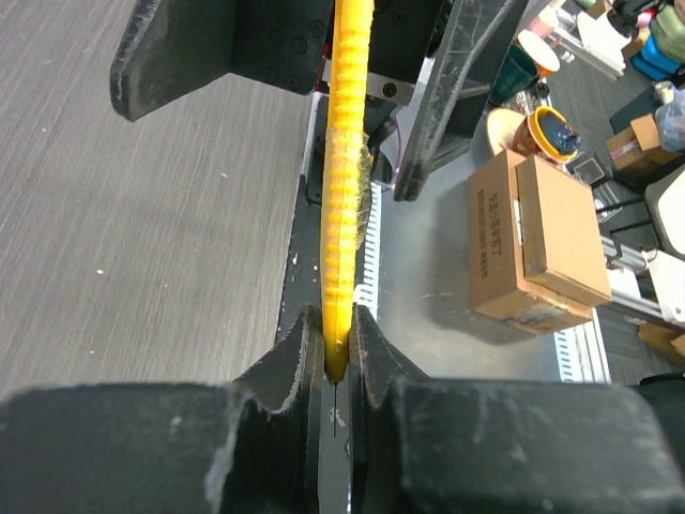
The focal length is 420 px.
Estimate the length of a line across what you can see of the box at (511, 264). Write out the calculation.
True size ≈ 28.2 cm
Opposite edges: (472, 176), (542, 333)
Size in pixels = √((542 - 472)² + (333 - 176)²) = 172 px
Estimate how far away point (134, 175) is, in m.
0.475
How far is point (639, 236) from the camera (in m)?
2.720
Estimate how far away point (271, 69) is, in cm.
17.8
